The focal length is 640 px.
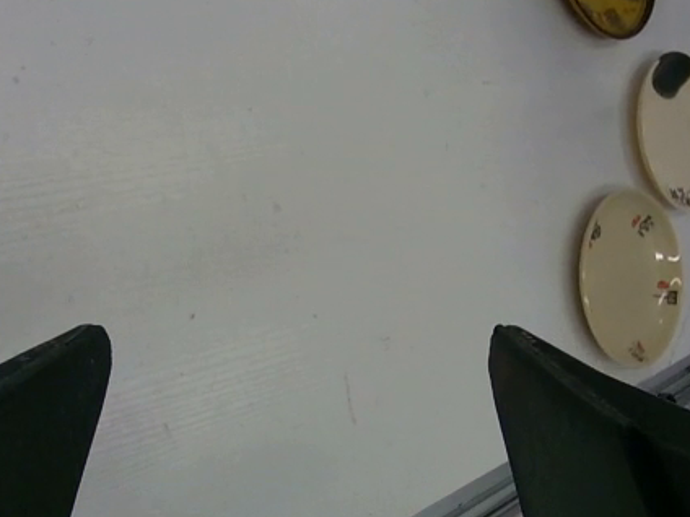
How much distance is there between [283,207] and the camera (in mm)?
355

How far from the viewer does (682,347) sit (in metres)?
0.60

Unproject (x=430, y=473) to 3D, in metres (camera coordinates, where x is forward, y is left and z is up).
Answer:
(0.413, -0.055, -0.140)

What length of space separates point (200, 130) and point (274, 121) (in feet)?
0.15

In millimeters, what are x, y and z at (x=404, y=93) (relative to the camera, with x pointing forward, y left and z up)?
(411, -38, 106)

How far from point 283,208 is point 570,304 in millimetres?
266

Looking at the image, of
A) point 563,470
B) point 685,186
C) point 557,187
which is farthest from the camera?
point 685,186

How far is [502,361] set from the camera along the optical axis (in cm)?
14.2

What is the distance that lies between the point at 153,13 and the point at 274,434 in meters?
0.23

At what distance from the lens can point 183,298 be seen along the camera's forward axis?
12.54 inches

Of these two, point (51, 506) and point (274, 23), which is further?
point (274, 23)

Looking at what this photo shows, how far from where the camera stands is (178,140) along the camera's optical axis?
1.051ft

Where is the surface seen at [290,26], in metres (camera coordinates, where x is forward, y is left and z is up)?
(0.362, 0.031, 0.132)

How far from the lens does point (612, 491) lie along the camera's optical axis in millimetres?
89

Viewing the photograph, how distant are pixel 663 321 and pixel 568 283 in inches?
5.01

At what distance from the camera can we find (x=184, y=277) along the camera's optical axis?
319 mm

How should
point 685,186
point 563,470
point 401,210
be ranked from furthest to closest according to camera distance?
point 685,186
point 401,210
point 563,470

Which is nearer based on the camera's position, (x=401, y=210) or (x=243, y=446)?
(x=243, y=446)

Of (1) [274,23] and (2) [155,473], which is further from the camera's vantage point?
(1) [274,23]

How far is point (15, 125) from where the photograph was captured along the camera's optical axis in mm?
276

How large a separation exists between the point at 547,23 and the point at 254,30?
262 millimetres

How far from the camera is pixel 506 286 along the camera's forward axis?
46.1 centimetres

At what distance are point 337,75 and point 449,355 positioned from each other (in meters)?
0.19
